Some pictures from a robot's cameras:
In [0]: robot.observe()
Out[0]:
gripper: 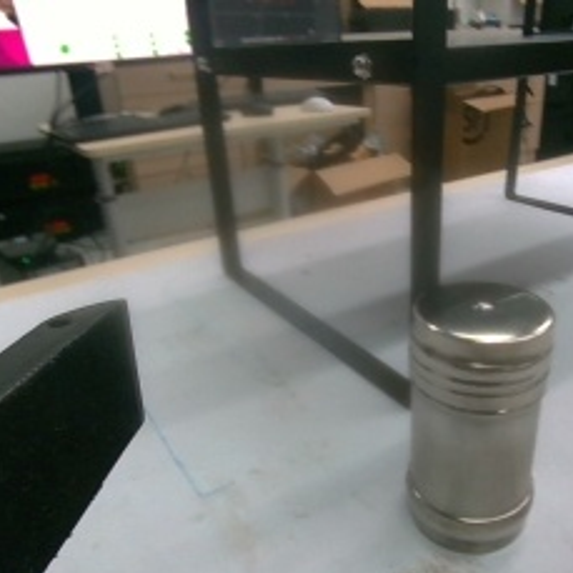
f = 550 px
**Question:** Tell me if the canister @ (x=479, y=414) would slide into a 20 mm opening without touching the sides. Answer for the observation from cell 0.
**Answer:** no

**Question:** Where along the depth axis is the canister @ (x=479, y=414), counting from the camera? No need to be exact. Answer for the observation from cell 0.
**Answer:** about 151 mm

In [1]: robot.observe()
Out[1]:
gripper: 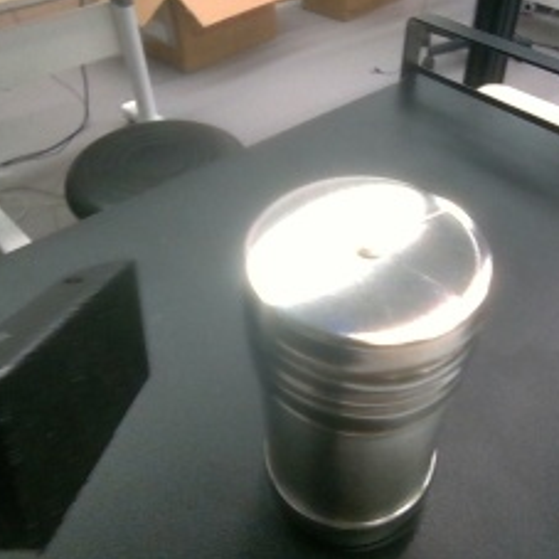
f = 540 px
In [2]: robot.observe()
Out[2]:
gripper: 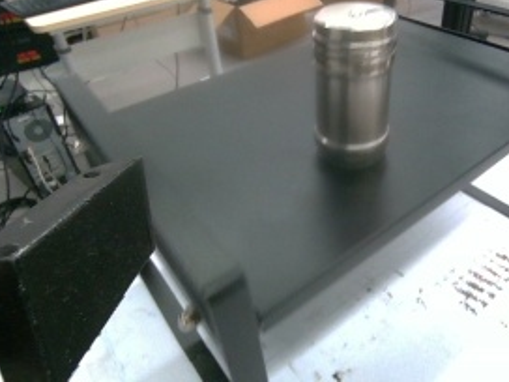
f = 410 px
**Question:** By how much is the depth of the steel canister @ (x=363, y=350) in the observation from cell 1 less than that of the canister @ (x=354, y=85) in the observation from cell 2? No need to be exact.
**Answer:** 122 mm

